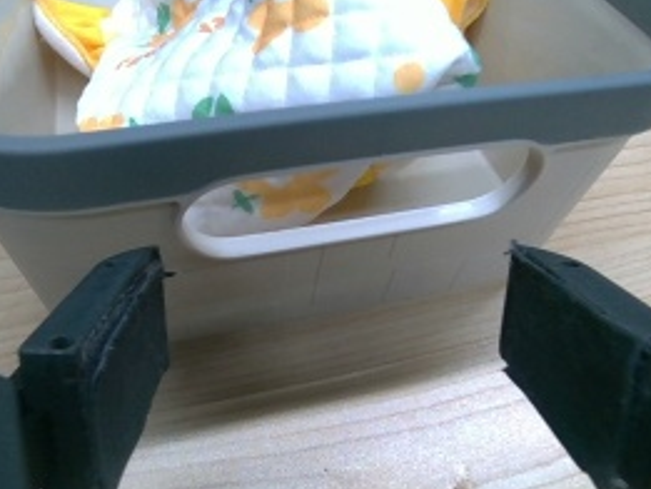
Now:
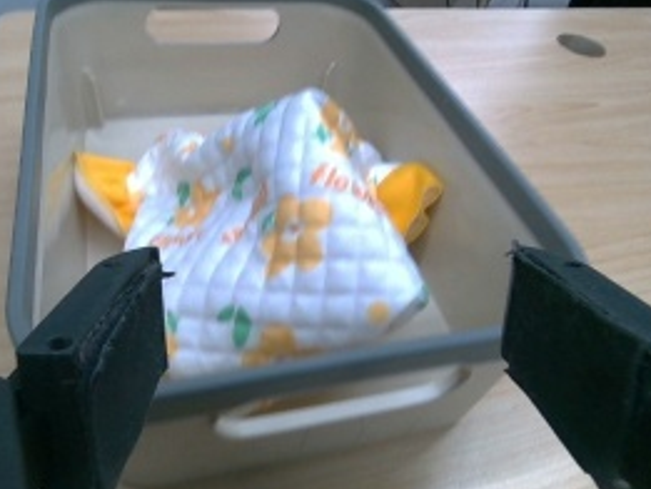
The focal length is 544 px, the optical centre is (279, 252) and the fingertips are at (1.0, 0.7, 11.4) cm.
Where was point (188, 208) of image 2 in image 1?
[167, 30]
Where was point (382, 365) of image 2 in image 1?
[415, 125]
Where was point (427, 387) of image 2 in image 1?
[481, 199]
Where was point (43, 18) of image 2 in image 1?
out of view
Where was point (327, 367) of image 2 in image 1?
[338, 120]
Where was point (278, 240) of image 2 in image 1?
[269, 6]
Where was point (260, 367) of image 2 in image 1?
[238, 117]
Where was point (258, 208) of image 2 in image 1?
out of view
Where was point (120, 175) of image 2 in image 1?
[96, 20]
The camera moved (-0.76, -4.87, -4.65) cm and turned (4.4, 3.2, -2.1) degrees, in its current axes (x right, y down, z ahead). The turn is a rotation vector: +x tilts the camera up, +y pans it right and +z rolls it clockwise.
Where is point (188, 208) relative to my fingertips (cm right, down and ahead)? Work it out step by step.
In image 1: (167, 30)
Lens distortion: small
Without the rotation = (167, 30) rotated by (-4.4, -3.2, 2.1) degrees = (146, 71)
Shift in y = 71 - 208 = -137 px
Pixels from centre = 71 - 252 = -181 px
Depth = (focal length * move down - pixels from centre * move ahead) / shift = (544 * (-4.87) - (-181) * (-4.65)) / (-137) = (-2649.28 - 841.65) / (-137) = -3490.93 / (-137) = 25.5 cm
Right of the camera = (x - centre x) * depth / focal length = (188 - 279) * 25.5 / 544 = -4.3 cm
Down from the camera = (y - centre y) * depth / focal length = (208 - 252) * 25.5 / 544 = -2.1 cm
Offset = (right, down, depth) - fingertips = (-4.3, -2.1, 25.5) - (1.0, 0.7, 11.4) = (-5.3, -2.8, 14.1) cm
Would closing now pinch that exact spot? no
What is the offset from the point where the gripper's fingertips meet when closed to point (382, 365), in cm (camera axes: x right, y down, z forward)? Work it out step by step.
In image 1: (415, 125)
Lens distortion: small
Without the rotation = (415, 125) rotated by (-4.4, -3.2, 2.1) degrees = (385, 174)
Shift in y = 174 - 365 = -191 px
Pixels from centre = 174 - 252 = -78 px
Depth = (focal length * move down - pixels from centre * move ahead) / shift = (544 * (-4.87) - (-78) * (-4.65)) / (-191) = (-2649.28 - 362.7) / (-191) = -3011.98 / (-191) = 15.8 cm
Right of the camera = (x - centre x) * depth / focal length = (382 - 279) * 15.8 / 544 = 3.0 cm
Down from the camera = (y - centre y) * depth / focal length = (365 - 252) * 15.8 / 544 = 3.3 cm
Offset = (right, down, depth) - fingertips = (3.0, 3.3, 15.8) - (1.0, 0.7, 11.4) = (2.0, 2.6, 4.4) cm
Would closing now pinch that exact spot? no
